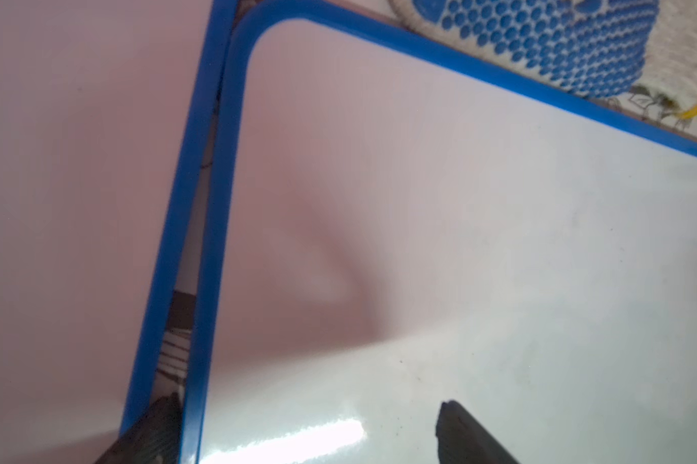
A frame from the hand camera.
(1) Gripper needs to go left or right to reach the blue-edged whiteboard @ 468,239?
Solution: Right.
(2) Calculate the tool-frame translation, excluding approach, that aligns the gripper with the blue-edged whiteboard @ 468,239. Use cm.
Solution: Right: 5.4 cm; up: 3.1 cm.
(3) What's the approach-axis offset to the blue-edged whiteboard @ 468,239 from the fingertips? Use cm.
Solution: 4.0 cm.
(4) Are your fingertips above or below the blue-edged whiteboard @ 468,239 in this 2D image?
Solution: Below.
